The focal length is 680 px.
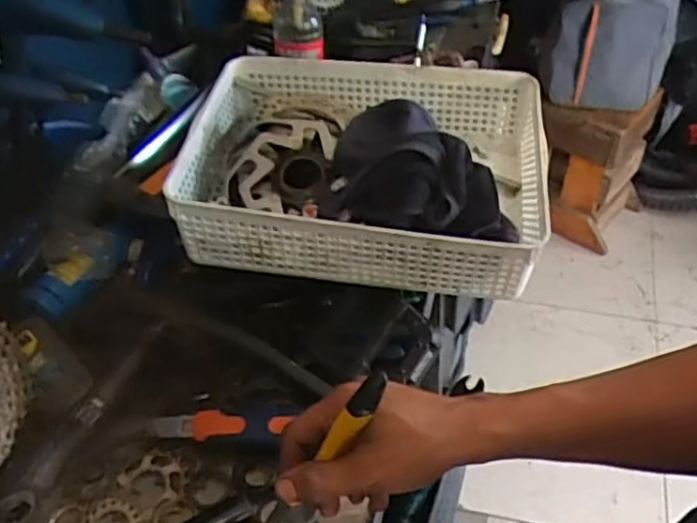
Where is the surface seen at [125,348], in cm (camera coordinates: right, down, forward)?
(-22.7, 8.9, 70.2)

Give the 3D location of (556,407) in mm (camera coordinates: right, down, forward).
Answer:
(137, 96, 436)

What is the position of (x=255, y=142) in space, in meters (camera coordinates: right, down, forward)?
(-0.087, -0.113, 0.647)

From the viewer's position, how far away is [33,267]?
0.686 meters

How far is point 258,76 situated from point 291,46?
170mm

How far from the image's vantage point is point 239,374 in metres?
0.652

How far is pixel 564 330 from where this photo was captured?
1.687 meters

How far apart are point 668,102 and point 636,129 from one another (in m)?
0.353

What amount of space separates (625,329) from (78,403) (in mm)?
1434

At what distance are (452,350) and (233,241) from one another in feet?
2.913

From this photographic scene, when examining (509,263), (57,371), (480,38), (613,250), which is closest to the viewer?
(509,263)

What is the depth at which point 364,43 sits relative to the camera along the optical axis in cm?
102.6

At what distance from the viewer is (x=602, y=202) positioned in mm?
1803

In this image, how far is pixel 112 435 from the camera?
2.047ft

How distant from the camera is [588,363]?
1.667 m

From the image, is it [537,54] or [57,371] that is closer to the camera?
[57,371]

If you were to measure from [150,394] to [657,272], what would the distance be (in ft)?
5.073

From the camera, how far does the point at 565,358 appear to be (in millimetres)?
1672

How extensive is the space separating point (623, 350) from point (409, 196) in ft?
4.198

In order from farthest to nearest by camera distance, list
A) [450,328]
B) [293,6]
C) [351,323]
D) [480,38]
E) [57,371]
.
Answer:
[450,328], [480,38], [293,6], [351,323], [57,371]

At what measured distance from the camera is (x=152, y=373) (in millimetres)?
652

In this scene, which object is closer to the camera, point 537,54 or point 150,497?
point 150,497

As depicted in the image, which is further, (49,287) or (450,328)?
(450,328)
